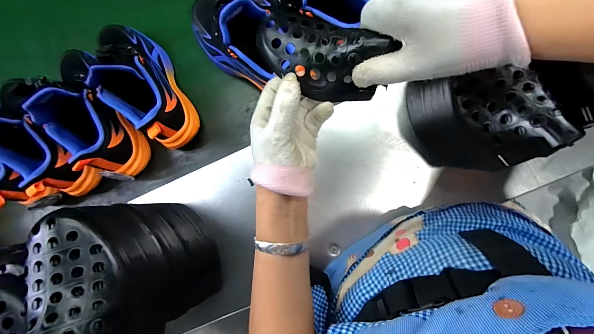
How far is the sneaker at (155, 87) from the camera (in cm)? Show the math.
Opposite edges: (97, 48), (200, 128)
True size across the line of sight: about 20.9 cm
Apparent size = sqrt((200 - 97)^2 + (128 - 48)^2) = 130 px
Focal length: about 270 px
Depth = focal length * true size / apparent size = 270 * 20.9 / 130 = 43.4 cm
